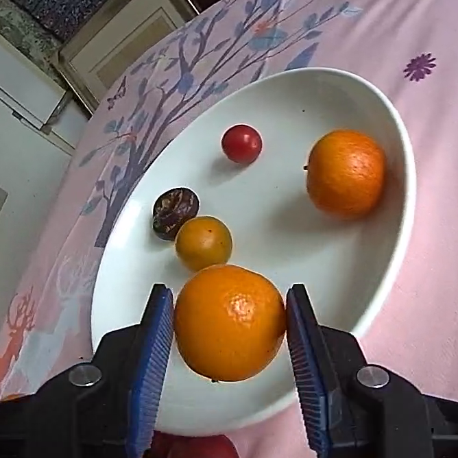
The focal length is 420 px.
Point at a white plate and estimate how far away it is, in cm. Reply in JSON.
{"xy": [347, 262], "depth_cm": 21.5}
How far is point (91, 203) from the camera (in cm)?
52.5
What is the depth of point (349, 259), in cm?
21.6
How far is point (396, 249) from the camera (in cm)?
16.6
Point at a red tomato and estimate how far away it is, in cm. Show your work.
Location: (240, 142)
Endpoints: (223, 135), (260, 153)
Size in pixels = √((260 − 223)² + (153 − 135)²) = 41 px
Actual size ≈ 3.0 cm
Depth = focal length × actual size / size in pixels = 420 × 3.0 / 41 = 30.7 cm
